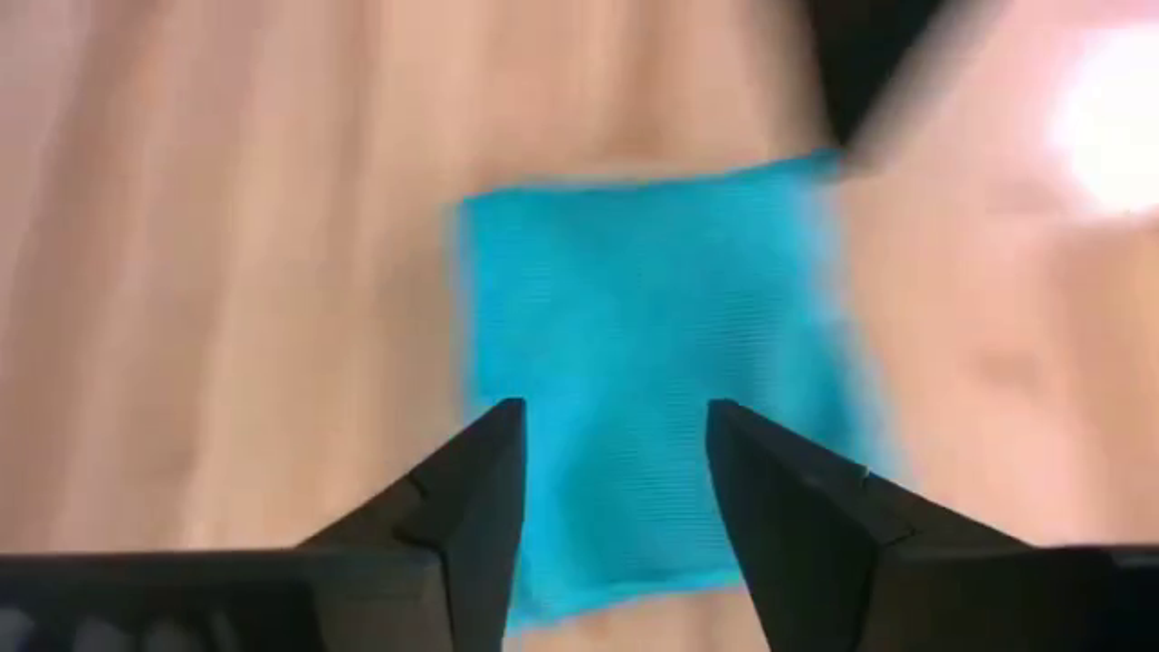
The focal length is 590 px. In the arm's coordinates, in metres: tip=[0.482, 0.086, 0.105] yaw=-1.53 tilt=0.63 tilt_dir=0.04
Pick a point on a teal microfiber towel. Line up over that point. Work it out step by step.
Teal microfiber towel: pixel (649, 306)
Spot straight below the gripper: (607, 453)
Gap right in the picture ≈ 0.016 m
Gap up in the picture ≈ 0.053 m
Picture right, in the arm's axes = (cos(yaw), sin(yaw)) = (cos(-1.53), sin(-1.53)) = (0.041, -0.999)
Picture up, in the arm's axes = (-sin(yaw), cos(yaw)) = (0.999, 0.041)
Move = gap right × picture right + gap up × picture up = 0.016 × (0.041, -0.999) + 0.053 × (0.999, 0.041) = (0.054, -0.014) m
Goal = tip + move = (0.482, 0.086) + (0.054, -0.014) = (0.536, 0.072) m
Distance to move = √(0.054² + (-0.014)²) = 0.056 m
Lined up already (within 0.02 m)? 0.056 ≥ 0.02, so no
